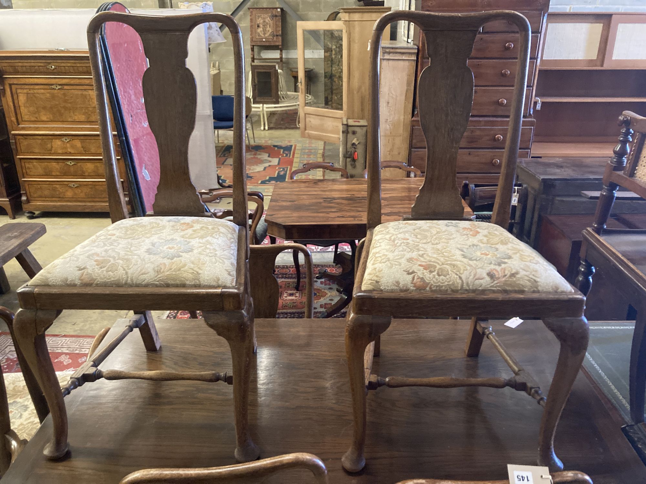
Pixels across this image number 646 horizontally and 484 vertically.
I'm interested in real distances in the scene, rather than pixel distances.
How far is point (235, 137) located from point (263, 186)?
10.9 ft

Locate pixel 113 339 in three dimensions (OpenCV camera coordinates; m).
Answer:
(-0.61, 0.29, 1.42)

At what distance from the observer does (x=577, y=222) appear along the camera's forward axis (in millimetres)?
2512

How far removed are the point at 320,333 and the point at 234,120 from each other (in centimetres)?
73

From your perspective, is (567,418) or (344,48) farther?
(344,48)

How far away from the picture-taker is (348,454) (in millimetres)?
1101

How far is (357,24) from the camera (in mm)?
3680

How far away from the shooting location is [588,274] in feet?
6.49

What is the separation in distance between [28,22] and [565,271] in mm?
4281

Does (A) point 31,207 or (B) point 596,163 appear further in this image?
(A) point 31,207

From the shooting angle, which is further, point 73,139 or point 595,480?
point 73,139

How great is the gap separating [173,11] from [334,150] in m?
2.29

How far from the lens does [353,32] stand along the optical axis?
371 cm

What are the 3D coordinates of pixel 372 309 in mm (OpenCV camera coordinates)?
(107, 144, 1030)

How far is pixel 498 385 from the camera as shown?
1204 millimetres

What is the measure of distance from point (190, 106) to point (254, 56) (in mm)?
7360

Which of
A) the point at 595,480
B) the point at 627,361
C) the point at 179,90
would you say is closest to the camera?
the point at 595,480

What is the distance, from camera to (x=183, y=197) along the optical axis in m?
1.38

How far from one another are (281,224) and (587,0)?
3003mm

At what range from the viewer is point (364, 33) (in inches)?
146

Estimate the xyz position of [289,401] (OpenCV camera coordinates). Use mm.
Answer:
(-91, 434, 1309)

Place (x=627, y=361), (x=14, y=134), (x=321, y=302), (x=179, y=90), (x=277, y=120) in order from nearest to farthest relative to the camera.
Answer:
(x=179, y=90)
(x=627, y=361)
(x=321, y=302)
(x=14, y=134)
(x=277, y=120)

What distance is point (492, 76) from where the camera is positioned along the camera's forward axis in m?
2.97
